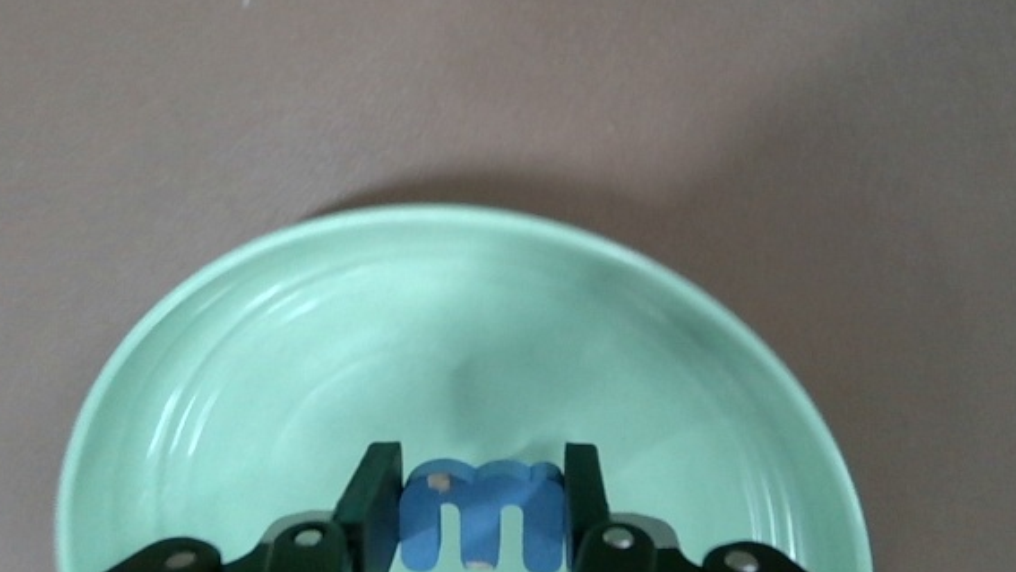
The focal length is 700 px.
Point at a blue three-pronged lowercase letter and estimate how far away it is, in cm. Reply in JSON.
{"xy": [482, 511], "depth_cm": 15.0}
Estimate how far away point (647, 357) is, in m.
0.171
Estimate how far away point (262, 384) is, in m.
0.184
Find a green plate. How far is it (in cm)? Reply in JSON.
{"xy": [303, 325], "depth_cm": 17.8}
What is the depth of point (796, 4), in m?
0.158
